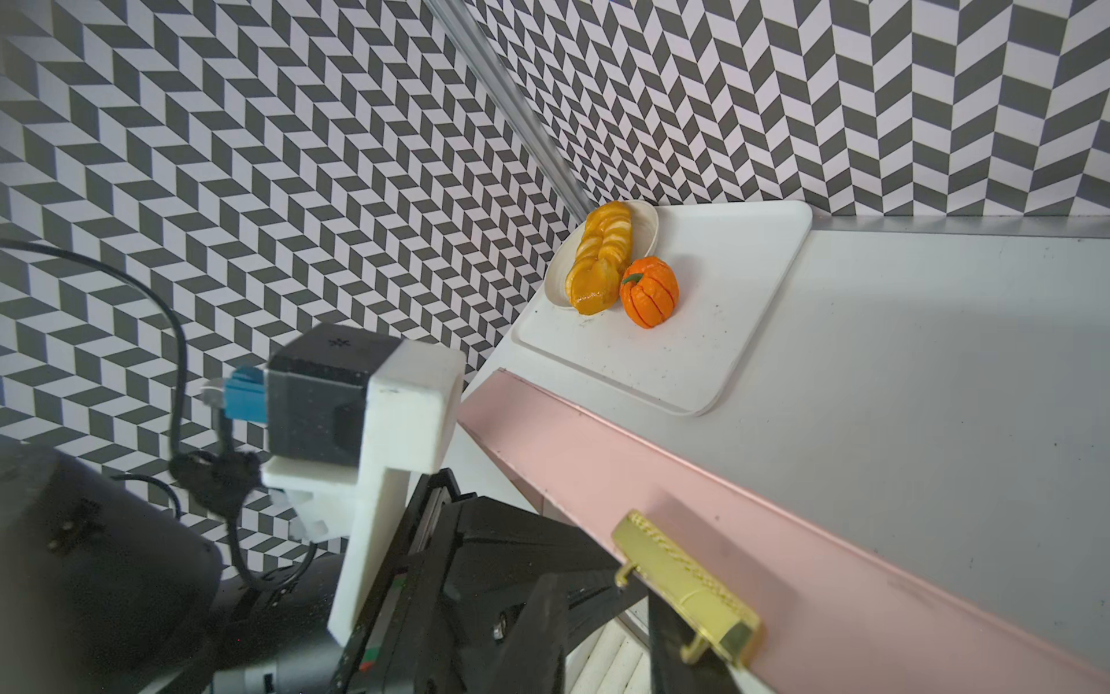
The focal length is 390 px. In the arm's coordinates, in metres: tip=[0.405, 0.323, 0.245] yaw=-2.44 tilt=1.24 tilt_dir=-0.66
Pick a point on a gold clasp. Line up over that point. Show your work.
Gold clasp: at (684, 600)
Spot straight below the gripper: (774, 667)
Offset right in the image ~ 0.025 m, ignoring height (the point only appears left of the landing spot because of the viewpoint)
Offset up in the image ~ -0.007 m, ignoring height (the point only appears above the landing spot because of the viewpoint)
Image right, in the arm's axes = (cos(yaw), sin(yaw)) = (cos(-2.44), sin(-2.44)) = (-0.764, -0.645)
Image up, in the arm's axes = (-sin(yaw), cos(yaw)) = (0.645, -0.764)
Move = offset right * image right + offset up * image up = 0.025 * (-0.764, -0.645) + (-0.007) * (0.645, -0.764) = (-0.024, -0.011) m
New position = tip + move = (0.405, 0.323) + (-0.024, -0.011) = (0.381, 0.312) m
Distance to move = sqrt((-0.024)**2 + (-0.011)**2) = 0.026 m
Lined up before the move (within 0.02 m)? 0.026 >= 0.02, so no
